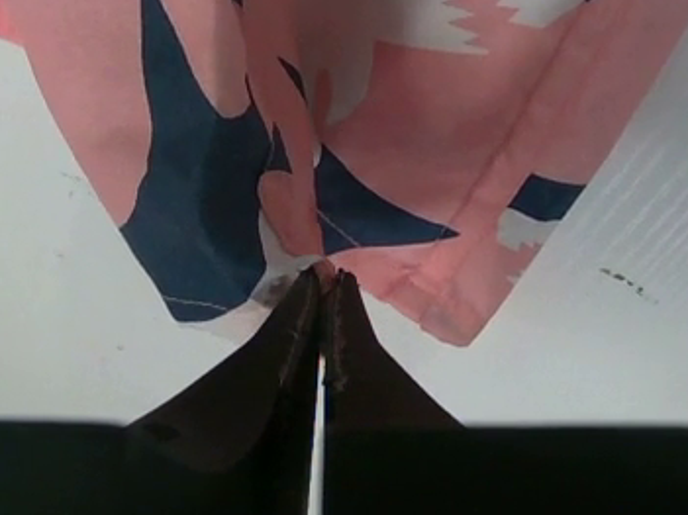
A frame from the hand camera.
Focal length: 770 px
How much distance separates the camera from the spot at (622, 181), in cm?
18.4cm.
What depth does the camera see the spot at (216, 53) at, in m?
0.139m.
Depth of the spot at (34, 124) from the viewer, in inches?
10.7in.
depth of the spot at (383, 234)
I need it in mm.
199mm.
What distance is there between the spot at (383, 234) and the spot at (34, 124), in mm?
146mm.
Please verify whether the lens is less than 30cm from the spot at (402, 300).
Yes.
